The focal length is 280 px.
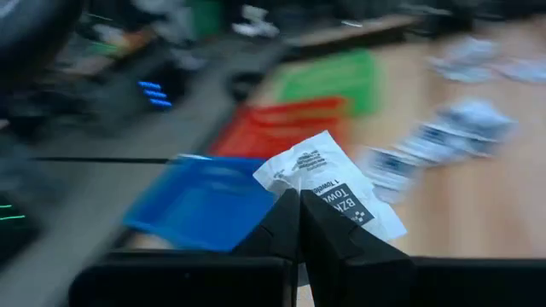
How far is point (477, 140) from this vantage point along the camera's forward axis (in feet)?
0.964

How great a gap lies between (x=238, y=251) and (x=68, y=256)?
7.619 feet

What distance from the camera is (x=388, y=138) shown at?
354mm

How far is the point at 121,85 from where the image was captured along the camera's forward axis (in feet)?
10.771

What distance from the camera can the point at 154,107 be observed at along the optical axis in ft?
11.434

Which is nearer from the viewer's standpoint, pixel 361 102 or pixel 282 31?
pixel 361 102

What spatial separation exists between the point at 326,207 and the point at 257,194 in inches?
10.67

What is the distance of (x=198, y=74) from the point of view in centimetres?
417.0

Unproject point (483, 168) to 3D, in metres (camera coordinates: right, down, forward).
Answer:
(0.206, 0.012, 0.270)

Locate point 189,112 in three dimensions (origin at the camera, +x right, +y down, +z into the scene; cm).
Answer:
(-97.6, -49.3, 317.1)

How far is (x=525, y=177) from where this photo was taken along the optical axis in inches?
9.71

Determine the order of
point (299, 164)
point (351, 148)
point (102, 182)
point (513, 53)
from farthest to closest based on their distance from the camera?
point (102, 182)
point (513, 53)
point (351, 148)
point (299, 164)

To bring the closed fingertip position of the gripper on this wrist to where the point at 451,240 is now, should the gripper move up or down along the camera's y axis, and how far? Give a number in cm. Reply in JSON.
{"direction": "down", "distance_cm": 5.1}

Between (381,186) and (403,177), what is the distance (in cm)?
2.4

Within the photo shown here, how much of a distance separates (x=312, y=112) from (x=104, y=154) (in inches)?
130.25

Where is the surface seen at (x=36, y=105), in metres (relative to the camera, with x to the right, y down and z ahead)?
(-2.910, -0.617, 3.334)

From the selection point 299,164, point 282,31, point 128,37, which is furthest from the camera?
point 282,31

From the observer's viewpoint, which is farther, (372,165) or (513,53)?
(513,53)

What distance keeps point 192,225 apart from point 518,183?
1.142ft

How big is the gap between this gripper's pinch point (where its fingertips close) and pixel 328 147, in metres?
0.027

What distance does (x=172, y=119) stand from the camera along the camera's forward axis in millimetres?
3194

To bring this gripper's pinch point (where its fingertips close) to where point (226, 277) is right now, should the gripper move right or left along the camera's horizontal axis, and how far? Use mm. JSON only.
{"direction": "left", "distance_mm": 16}

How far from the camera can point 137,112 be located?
349.5cm

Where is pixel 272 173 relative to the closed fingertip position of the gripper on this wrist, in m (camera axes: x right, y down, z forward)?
(-0.011, -0.012, 0.005)

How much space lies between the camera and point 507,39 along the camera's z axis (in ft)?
1.439

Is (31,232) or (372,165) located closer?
(372,165)

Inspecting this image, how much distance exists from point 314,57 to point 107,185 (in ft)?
7.997
